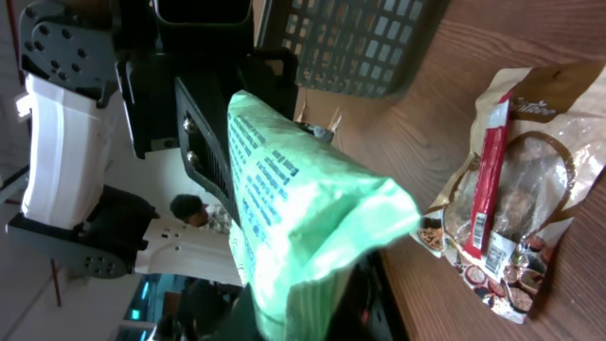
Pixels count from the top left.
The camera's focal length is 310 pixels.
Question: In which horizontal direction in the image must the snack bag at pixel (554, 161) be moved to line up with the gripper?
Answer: Left.

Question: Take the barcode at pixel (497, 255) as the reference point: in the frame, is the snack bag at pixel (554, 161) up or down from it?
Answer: Up.

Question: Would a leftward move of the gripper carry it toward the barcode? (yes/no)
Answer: No.

